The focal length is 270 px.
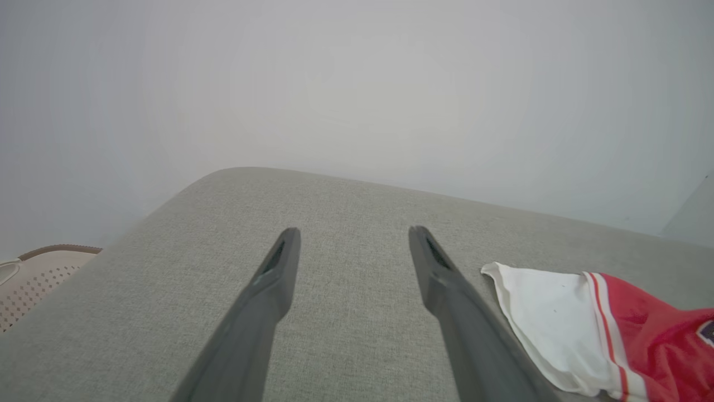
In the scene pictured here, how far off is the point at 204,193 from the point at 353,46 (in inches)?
14.18

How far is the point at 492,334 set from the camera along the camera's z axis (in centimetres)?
6.3

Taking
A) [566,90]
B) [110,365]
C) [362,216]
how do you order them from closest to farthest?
[110,365]
[362,216]
[566,90]

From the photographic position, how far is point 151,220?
0.339 metres

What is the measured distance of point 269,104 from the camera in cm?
55.9

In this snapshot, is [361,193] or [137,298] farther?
[361,193]

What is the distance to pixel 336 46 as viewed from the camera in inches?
19.76

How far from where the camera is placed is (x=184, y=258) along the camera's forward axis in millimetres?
281

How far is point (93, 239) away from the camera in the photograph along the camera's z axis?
0.712m

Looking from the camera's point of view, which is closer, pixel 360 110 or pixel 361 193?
pixel 361 193

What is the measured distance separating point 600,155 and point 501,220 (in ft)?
1.203

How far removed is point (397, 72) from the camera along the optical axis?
514 millimetres

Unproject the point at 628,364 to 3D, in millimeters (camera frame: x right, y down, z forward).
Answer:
(228, 141, 214)

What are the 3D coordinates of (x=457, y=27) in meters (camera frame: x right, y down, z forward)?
(0.175, -0.289, 0.467)

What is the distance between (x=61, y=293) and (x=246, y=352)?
31.0 centimetres

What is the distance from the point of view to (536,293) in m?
0.269

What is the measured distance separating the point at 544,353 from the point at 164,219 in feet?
1.393

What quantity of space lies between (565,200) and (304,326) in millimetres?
661

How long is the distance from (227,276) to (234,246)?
0.044m

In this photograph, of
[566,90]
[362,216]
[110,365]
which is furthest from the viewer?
[566,90]

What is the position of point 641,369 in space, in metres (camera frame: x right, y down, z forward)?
(0.234, 0.143, 0.208)

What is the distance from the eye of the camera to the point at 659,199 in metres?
0.597

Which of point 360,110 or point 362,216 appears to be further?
point 360,110
